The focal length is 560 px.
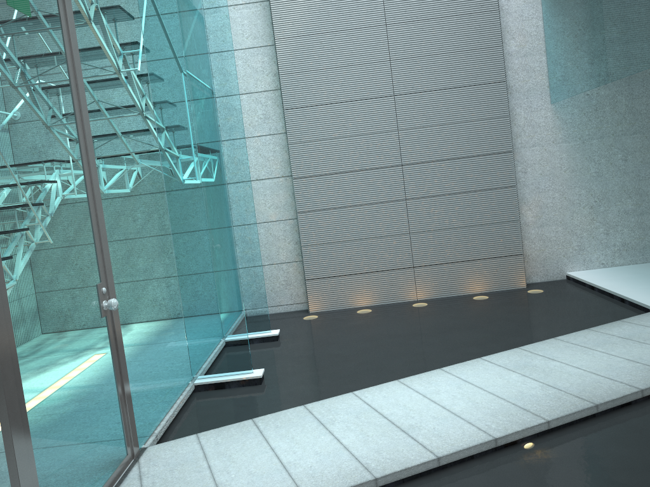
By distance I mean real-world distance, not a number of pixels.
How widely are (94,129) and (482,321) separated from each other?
9.85ft

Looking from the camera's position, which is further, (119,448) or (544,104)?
(544,104)

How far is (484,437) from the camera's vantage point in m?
2.28

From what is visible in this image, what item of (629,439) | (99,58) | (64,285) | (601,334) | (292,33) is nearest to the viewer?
(64,285)

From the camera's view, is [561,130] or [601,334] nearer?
[601,334]

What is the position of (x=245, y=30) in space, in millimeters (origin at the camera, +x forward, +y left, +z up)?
(5169, 726, 1783)

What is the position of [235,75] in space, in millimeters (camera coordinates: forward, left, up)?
(4263, 681, 1124)

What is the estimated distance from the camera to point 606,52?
4.04 m

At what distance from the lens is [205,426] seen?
2.90 metres

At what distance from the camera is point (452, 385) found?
2.87 metres

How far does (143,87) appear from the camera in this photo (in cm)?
323

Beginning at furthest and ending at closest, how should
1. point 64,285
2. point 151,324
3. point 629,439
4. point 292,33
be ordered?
point 292,33, point 151,324, point 629,439, point 64,285

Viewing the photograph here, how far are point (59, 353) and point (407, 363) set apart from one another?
2.12 m

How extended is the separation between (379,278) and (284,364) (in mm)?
1628

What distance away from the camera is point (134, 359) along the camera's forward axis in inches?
103

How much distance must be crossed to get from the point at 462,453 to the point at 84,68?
2.26m

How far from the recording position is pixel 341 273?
16.9 ft

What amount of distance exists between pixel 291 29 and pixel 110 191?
9.67ft

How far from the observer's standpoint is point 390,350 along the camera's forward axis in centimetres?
378

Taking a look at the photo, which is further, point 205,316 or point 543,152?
point 543,152

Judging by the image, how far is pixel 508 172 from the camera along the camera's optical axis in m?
5.03

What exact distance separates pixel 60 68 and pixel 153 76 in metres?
1.13

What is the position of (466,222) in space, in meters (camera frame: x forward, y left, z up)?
(5.08, -1.28, 0.02)
